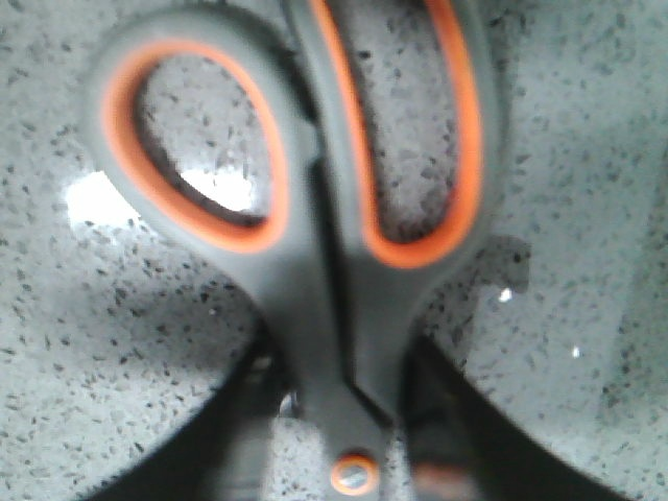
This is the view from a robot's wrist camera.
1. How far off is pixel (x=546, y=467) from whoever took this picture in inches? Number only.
2.8
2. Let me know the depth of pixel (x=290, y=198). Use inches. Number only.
3.9
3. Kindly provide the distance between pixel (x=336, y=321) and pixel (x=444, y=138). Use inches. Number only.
1.8
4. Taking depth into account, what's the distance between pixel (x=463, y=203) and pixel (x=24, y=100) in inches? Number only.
3.5
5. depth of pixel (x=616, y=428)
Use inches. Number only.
5.3
